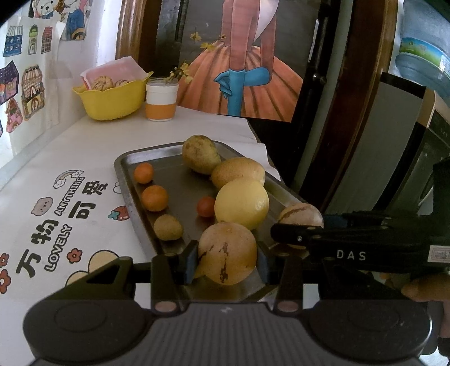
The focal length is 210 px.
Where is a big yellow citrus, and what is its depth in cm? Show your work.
Location: (241, 203)
Edge pixels: (217, 195), (269, 208)
Size in pixels = √((269 - 217)² + (208 - 195)²) = 54 px
True size ≈ 5.6 cm
Distance from the camera = focal length × true size / size in pixels = 210 × 5.6 / 54 = 21.8 cm
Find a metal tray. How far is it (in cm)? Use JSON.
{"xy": [123, 180], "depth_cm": 25.0}
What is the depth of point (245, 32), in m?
0.672
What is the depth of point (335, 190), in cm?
84.6
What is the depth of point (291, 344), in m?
0.041
